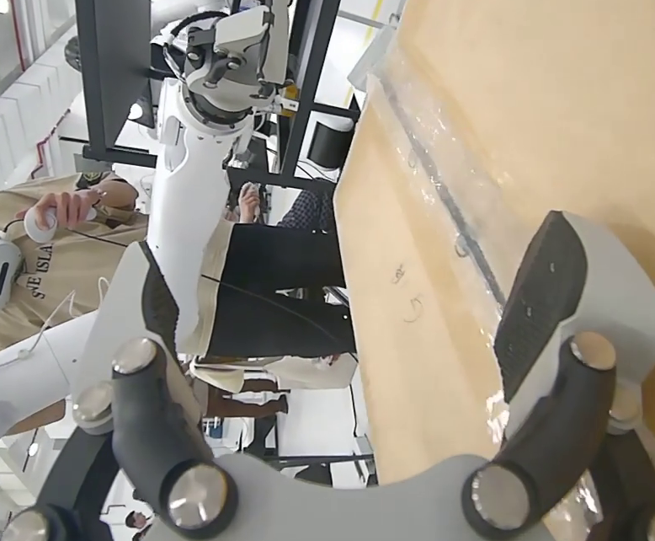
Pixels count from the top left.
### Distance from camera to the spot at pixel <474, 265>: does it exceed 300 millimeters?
No

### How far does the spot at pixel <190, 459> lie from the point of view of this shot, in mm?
Roughly 73 millimeters

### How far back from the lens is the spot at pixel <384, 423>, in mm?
Roughly 217 millimeters

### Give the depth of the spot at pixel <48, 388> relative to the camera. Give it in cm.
Roughly 54.8 centimeters

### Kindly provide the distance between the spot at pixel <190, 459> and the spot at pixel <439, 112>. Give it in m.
Roughly 0.170 meters

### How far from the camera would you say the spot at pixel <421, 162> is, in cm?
Roughly 19.7 centimeters

